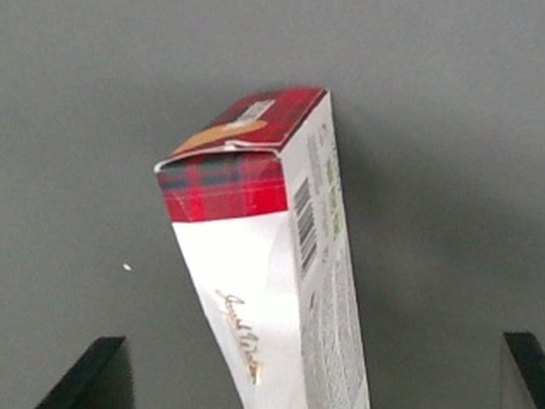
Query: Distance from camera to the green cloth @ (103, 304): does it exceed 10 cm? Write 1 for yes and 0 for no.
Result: I can't spot any green cloth.
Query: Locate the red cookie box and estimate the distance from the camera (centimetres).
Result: (279, 294), 22.5 cm
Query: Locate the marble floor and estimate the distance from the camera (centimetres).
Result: I can't tell, because I don't see any marble floor.
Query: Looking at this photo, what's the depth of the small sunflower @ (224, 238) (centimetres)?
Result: I can't tell, because I don't see any small sunflower.
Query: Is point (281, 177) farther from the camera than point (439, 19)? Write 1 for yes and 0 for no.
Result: 0
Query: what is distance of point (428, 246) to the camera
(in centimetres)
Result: 31.2 cm.
